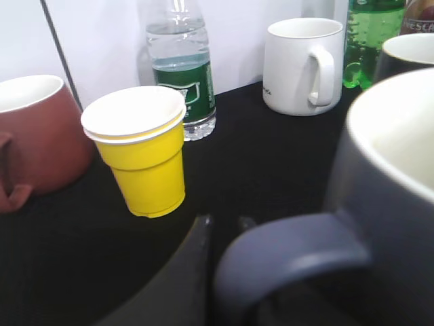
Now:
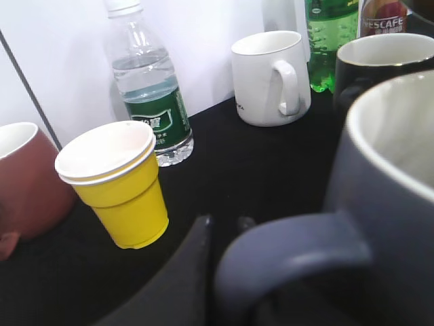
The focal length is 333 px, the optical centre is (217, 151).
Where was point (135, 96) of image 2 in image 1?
[165, 65]
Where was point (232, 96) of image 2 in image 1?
[260, 81]
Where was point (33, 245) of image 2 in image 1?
[45, 200]
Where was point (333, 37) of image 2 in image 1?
[374, 32]
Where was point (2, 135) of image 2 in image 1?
[25, 85]
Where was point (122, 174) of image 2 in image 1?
[148, 138]
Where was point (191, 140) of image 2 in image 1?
[213, 118]
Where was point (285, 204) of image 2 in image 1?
[307, 194]
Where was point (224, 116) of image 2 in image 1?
[249, 99]
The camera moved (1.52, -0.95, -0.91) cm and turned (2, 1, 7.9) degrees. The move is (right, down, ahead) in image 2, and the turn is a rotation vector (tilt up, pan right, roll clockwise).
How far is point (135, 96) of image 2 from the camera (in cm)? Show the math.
Match in image 1: (165, 65)
Lens distortion: small
Corrected for the turn = (165, 65) rotated by (-2, -1, -7.9) degrees = (149, 85)
Shift in x = 149 − 135 = 14 px
Pixels from centre = 149 − 217 = -68 px
Depth = (focal length × move right − pixels from centre × move ahead) ÷ shift = (333 × 1.52 − (-68) × (-0.91)) ÷ 14 = (506.16 − 61.88) ÷ 14 = 444.28 ÷ 14 = 31.7 cm
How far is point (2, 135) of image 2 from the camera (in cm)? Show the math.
Match in image 1: (25, 85)
Lens distortion: small
Corrected for the turn = (25, 85) rotated by (-2, -1, -7.9) degrees = (12, 124)
Shift in y = 124 − 135 = -11 px
Pixels from centre = 124 − 151 = -27 px
Depth = (focal length × move down − pixels from centre × move ahead) ÷ shift = (333 × (-0.95) − (-27) × (-0.91)) ÷ (-11) = (-316.35 − 24.57) ÷ (-11) = -340.92 ÷ (-11) = 31.0 cm
